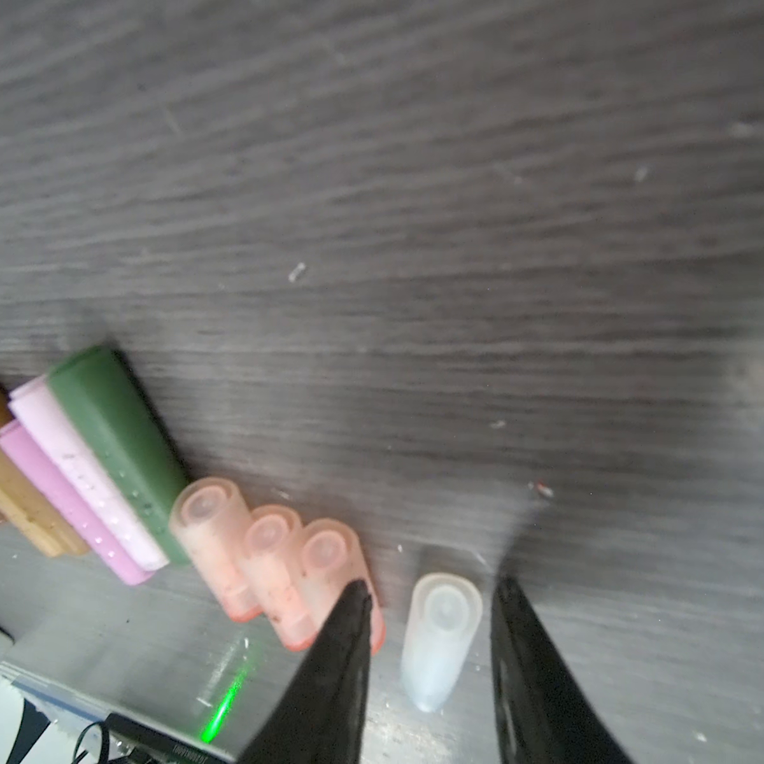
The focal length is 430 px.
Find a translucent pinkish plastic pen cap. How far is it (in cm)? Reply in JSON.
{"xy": [210, 518], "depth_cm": 9.7}
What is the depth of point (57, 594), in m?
0.221
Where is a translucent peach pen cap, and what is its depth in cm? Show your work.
Position in the image: (269, 542)
Edges: (264, 506), (284, 645)
Size in the image = √((284 − 264)² + (645 − 506)²) = 140 px
Physical size ≈ 3.3 cm
Distance = focal length × physical size ÷ size in the image = 430 × 3.3 ÷ 140 = 10.1 cm
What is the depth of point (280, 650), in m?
0.162
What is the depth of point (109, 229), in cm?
7.4
